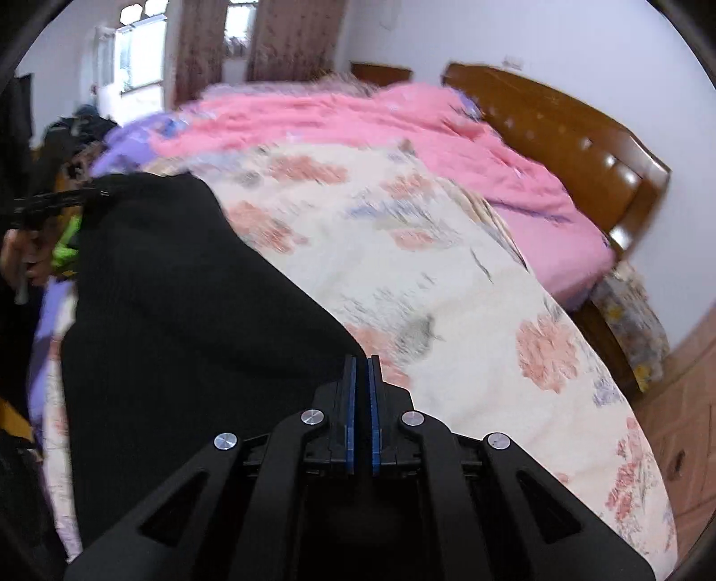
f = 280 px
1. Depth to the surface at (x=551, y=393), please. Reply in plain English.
In this image, the depth of the surface at (x=551, y=393) is roughly 0.194 meters.
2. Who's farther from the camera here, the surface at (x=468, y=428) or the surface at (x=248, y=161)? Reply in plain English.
Of the surface at (x=468, y=428) and the surface at (x=248, y=161), the one sitting further away is the surface at (x=248, y=161).
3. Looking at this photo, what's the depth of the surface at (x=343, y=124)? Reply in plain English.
The photo places the surface at (x=343, y=124) at a depth of 0.797 meters.
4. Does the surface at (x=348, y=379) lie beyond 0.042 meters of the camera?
Yes.
